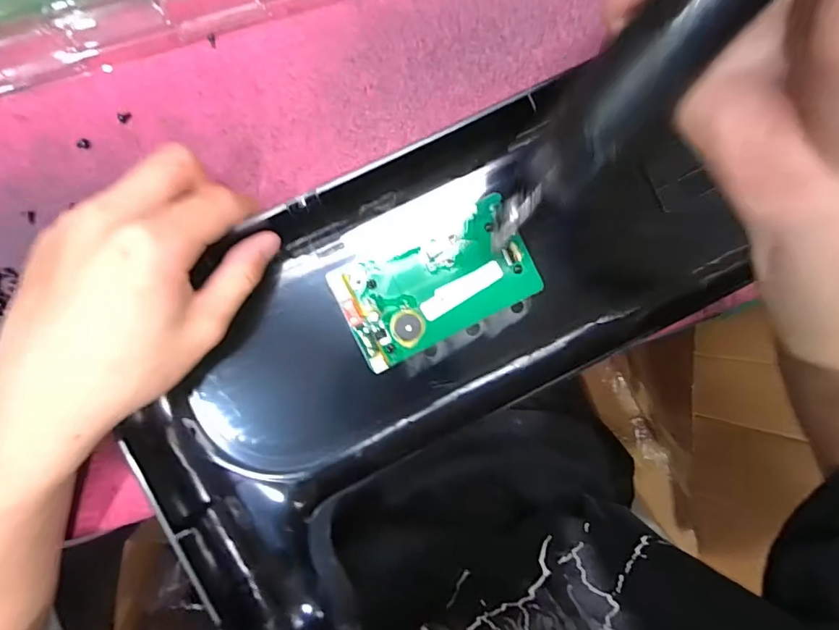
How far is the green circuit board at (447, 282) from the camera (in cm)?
26.9
